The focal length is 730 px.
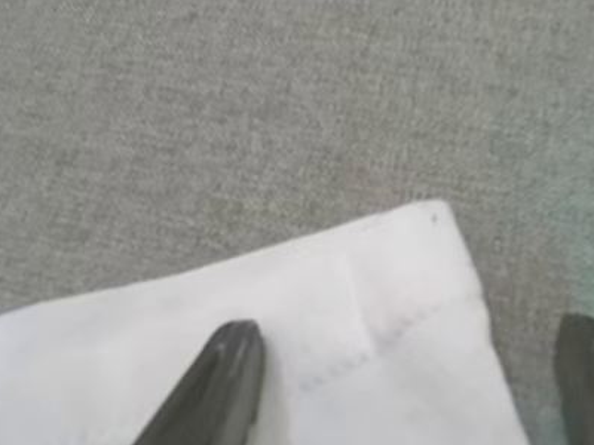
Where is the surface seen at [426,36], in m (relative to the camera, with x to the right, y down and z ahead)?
(0.021, -0.029, 0.116)

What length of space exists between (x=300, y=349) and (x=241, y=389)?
11 mm

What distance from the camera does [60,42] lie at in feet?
0.426

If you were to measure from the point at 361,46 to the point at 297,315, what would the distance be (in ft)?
0.148

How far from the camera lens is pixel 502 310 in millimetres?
93

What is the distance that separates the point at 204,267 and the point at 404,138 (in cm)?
3.5

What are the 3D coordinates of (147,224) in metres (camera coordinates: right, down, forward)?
(-0.021, 0.001, 0.111)

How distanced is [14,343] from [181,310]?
2.3 cm

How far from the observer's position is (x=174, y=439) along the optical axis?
0.082 metres

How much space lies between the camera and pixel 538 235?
0.096 meters

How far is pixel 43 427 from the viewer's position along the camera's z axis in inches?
3.81

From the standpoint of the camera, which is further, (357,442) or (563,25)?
(563,25)

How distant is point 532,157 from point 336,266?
32 mm

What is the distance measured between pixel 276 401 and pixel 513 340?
0.032 m

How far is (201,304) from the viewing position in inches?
4.12

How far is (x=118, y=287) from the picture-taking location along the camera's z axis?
0.107 metres

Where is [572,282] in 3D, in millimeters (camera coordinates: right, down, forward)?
(36, 8, 92)

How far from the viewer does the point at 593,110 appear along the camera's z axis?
0.342 ft

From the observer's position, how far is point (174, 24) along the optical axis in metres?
0.127
